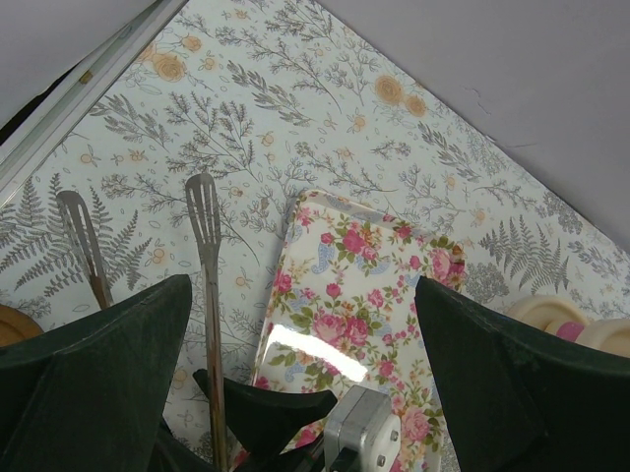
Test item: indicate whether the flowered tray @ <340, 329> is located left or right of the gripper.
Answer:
Right.
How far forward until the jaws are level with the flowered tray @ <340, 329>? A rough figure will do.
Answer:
Around 10 cm.
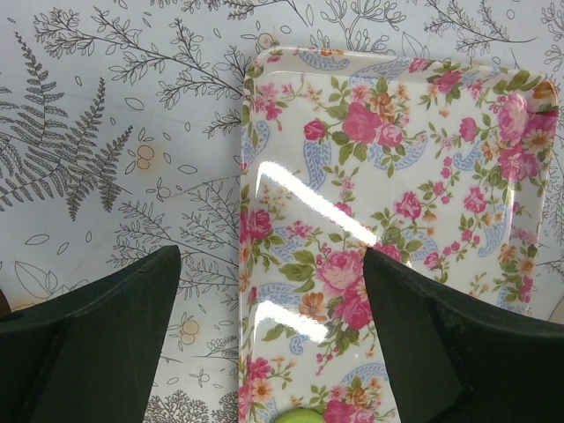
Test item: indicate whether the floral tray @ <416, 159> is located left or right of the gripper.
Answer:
Right.
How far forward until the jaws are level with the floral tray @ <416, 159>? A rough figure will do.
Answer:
Around 9 cm.
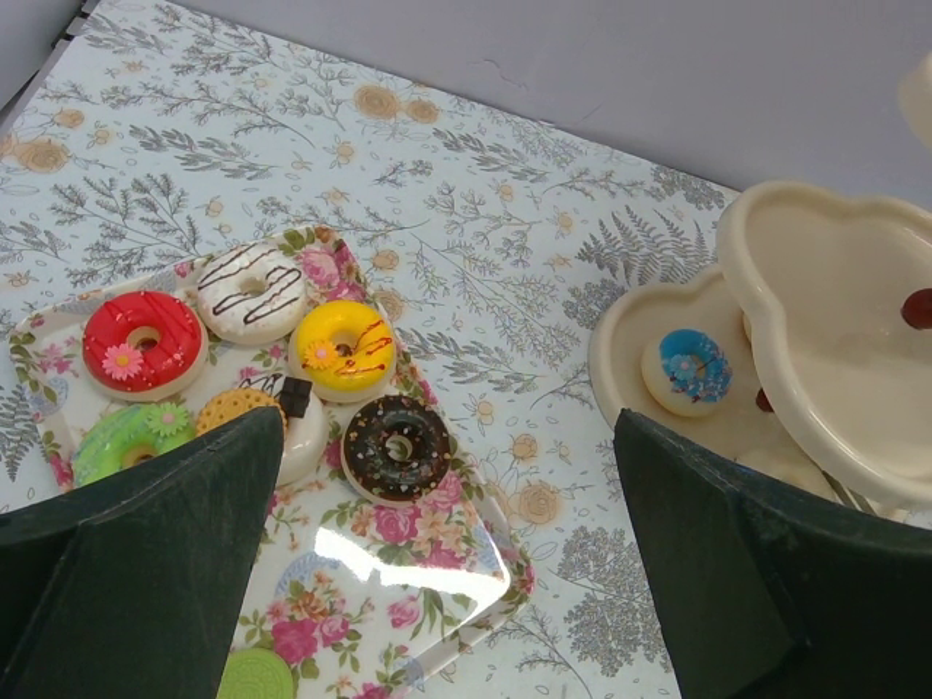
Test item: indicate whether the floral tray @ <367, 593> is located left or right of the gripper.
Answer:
Left.
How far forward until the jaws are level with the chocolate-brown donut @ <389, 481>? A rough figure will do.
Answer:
Around 8 cm.
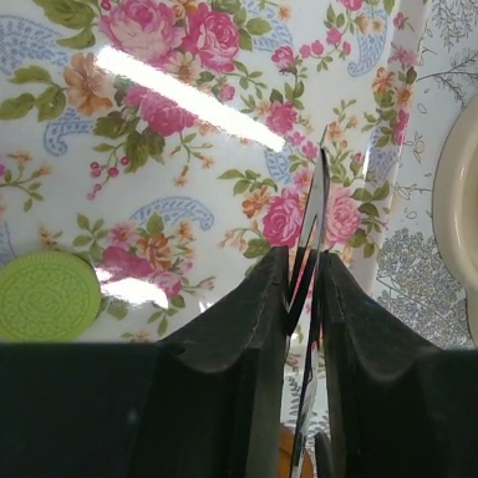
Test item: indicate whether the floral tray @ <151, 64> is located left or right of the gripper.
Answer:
Left.
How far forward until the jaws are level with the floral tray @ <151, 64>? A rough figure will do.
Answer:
Around 10 cm.
